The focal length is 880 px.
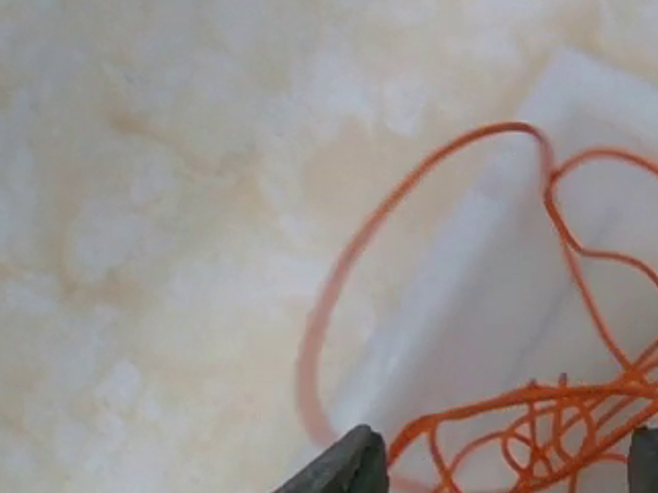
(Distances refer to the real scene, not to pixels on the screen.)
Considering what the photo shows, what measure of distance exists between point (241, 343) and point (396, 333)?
0.053m

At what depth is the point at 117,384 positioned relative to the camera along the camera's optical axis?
31.1 centimetres

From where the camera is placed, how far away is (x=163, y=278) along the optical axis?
0.315 m

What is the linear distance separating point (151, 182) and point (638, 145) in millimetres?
189

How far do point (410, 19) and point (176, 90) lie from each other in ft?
0.286

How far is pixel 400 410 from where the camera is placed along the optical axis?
26.5cm

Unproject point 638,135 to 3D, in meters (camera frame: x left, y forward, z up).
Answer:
(-0.067, 0.184, 0.025)

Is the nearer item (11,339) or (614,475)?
(614,475)

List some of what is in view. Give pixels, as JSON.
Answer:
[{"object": "orange cables", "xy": [506, 443]}]

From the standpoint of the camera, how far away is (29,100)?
358 millimetres

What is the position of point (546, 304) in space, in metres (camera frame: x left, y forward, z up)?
(-0.064, 0.254, -0.017)

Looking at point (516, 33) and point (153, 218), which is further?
point (153, 218)

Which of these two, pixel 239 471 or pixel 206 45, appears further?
pixel 206 45

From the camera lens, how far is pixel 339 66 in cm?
30.8

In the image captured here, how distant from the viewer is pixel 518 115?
0.275 metres

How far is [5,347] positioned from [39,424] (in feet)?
0.104

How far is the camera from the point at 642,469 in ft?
0.408

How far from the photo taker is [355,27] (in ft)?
1.017
